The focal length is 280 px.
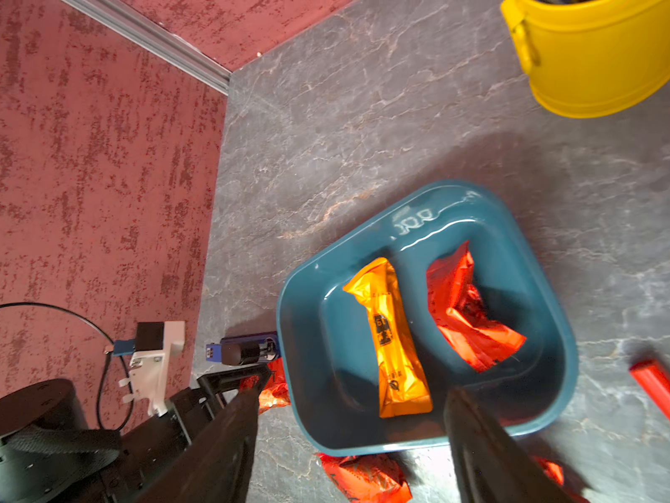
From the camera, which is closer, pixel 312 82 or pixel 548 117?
pixel 548 117

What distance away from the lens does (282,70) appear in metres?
0.464

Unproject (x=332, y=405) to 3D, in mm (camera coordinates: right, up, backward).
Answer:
(-1, -153, -305)

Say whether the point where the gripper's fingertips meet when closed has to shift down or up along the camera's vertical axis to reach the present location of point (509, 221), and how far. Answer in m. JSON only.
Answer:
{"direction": "up", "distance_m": 0.067}

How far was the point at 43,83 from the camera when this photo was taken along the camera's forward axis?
1.421ft

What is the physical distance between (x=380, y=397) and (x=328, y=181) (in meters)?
0.246

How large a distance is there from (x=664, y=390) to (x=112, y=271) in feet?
2.224

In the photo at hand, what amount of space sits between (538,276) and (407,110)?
0.219 metres

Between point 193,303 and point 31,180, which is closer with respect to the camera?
point 31,180

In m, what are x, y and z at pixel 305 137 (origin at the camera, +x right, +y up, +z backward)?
(-0.041, 0.155, -0.412)

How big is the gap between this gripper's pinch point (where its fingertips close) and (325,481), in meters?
0.311

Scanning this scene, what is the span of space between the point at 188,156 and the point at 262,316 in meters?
0.368

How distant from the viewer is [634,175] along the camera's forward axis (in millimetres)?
186

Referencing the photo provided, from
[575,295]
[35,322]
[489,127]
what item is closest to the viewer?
[575,295]

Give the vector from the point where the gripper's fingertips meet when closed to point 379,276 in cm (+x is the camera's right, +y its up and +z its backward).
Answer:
(3.9, 2.7, -17.8)

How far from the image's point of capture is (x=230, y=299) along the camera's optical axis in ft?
1.625

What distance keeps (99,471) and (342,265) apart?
25.9 cm

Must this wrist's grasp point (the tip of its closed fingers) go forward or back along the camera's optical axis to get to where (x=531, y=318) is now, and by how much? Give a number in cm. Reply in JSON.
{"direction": "forward", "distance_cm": 11.8}

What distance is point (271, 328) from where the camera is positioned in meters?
0.418

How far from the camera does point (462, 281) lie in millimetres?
216

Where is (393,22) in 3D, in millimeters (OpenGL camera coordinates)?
(71, 256, -331)

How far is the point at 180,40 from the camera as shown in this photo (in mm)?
537

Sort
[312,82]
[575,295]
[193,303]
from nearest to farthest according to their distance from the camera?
[575,295] → [312,82] → [193,303]

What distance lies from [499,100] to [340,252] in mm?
196

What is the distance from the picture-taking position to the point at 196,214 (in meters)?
0.611

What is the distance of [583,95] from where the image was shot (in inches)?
7.28

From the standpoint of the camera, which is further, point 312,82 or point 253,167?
point 253,167
